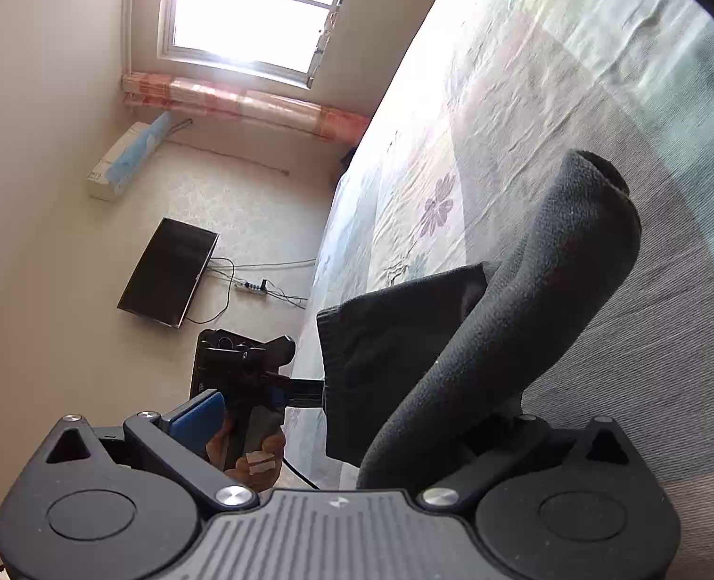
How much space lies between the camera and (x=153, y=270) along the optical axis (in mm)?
1956

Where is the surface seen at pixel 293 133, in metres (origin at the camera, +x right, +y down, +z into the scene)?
(-0.524, -1.347, 2.765)

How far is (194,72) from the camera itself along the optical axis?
7.626 feet

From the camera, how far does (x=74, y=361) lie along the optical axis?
1.601m

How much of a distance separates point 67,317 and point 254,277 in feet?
4.424

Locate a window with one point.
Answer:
(247, 27)

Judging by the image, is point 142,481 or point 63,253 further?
point 63,253

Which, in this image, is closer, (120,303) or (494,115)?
(494,115)

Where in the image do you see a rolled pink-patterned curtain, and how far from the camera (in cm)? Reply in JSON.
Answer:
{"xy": [247, 102], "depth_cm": 243.4}

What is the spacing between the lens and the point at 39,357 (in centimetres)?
149.4

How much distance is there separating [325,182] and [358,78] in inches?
38.58

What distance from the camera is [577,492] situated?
0.165 feet

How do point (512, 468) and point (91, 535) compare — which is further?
point (512, 468)

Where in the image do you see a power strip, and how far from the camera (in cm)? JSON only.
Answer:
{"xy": [252, 286], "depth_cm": 224.9}

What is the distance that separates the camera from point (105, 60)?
183.7cm

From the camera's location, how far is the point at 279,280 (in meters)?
2.380

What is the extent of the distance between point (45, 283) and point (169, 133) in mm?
1728

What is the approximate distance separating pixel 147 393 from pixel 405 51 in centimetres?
281.5

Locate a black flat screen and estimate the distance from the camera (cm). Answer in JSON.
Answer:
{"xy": [169, 272], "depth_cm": 199.3}

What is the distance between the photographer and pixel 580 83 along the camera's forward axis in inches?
9.70

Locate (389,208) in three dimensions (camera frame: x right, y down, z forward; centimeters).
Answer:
(7.5, -18.6, 78.1)
